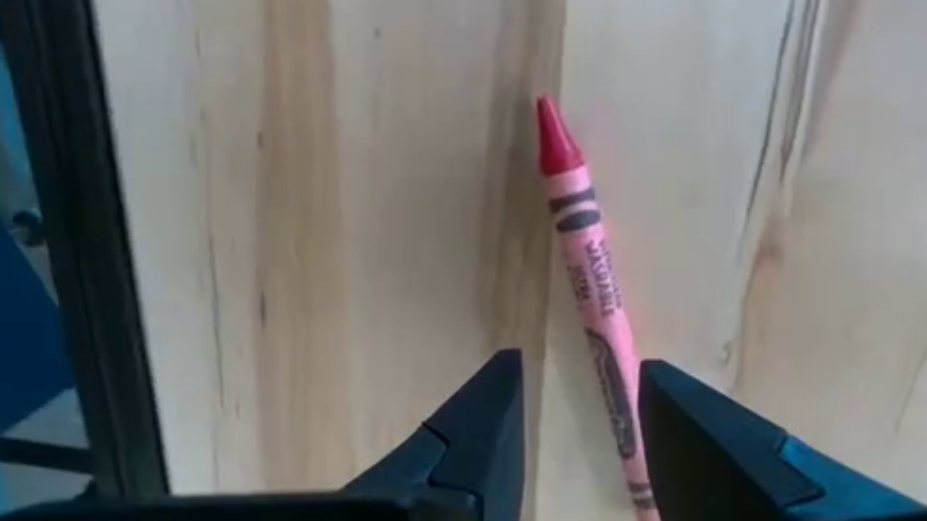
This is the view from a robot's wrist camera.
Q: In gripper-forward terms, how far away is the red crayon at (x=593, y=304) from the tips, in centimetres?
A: 1.4 cm
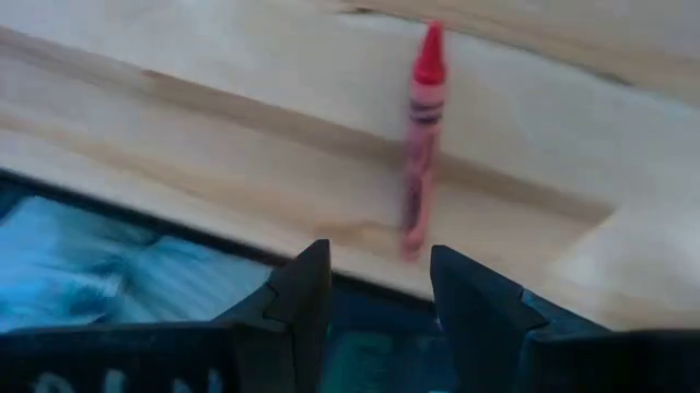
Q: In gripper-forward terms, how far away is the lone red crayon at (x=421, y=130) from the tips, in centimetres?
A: 0.6 cm
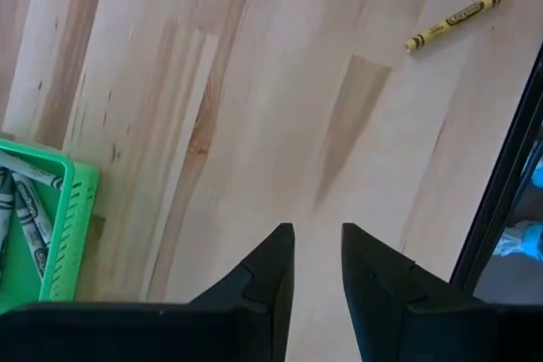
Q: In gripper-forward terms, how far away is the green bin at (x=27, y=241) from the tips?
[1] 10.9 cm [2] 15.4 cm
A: [1] 10.9 cm
